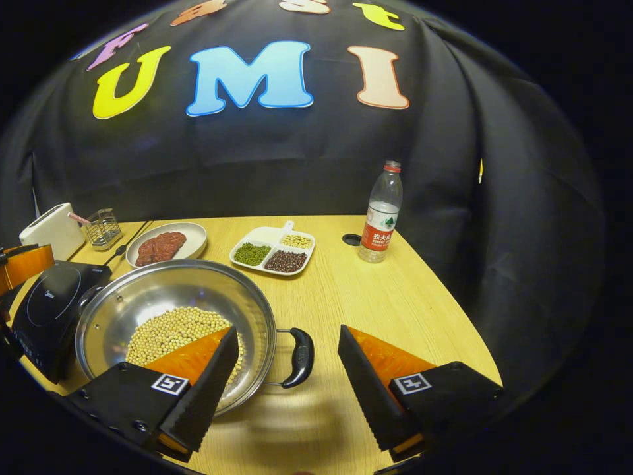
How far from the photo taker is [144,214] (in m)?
0.545

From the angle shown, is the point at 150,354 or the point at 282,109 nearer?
the point at 150,354

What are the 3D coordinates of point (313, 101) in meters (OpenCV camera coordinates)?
(0.006, -0.432, 0.483)

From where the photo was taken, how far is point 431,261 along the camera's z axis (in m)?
0.765

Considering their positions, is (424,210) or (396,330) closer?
(396,330)

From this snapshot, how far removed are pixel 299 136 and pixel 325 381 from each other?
24.36 inches

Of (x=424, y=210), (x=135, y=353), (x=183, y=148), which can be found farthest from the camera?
(x=424, y=210)

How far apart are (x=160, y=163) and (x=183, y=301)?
0.508 m

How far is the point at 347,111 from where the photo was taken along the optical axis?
51.1cm

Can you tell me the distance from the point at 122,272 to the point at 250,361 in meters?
0.376

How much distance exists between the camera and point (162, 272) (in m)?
0.269

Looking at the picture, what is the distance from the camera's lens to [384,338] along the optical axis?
0.267 metres

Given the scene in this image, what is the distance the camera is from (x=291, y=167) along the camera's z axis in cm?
57.3

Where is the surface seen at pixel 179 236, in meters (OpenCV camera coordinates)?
(-0.338, -0.005, 0.446)

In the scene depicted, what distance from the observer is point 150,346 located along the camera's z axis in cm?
18.3

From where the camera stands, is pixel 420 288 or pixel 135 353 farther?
pixel 420 288

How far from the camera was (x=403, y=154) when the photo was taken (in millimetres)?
596

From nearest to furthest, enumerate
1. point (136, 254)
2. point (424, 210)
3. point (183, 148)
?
point (136, 254), point (183, 148), point (424, 210)

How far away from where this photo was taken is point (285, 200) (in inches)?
24.33

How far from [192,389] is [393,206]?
408 mm

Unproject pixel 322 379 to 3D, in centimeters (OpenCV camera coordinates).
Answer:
(1.4, 19.5, 20.4)

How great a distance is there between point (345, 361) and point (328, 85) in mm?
681

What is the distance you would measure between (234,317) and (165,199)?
532mm
